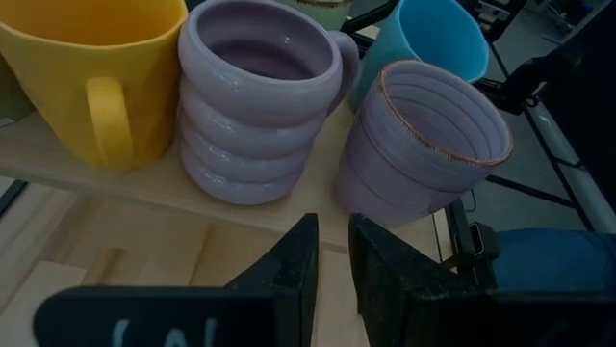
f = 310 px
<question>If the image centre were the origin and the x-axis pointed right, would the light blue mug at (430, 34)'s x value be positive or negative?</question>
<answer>positive</answer>
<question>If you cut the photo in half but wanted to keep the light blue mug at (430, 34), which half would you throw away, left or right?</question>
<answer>left</answer>
